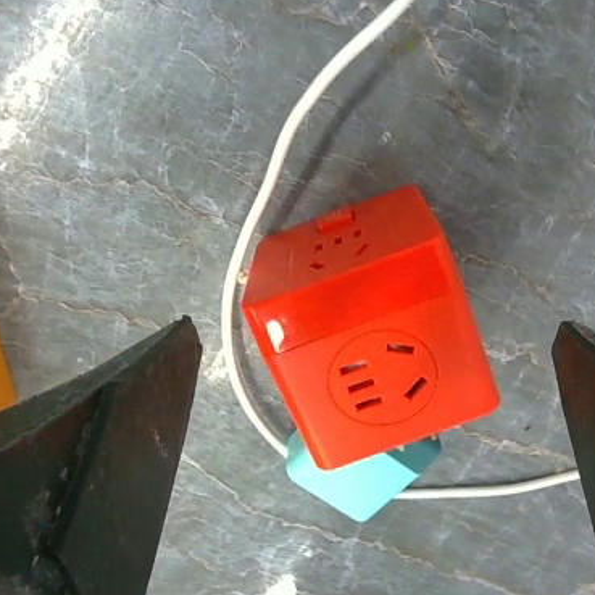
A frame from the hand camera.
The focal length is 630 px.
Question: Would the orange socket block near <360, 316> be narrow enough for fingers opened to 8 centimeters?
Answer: yep

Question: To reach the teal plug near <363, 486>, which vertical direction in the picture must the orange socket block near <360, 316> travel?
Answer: down

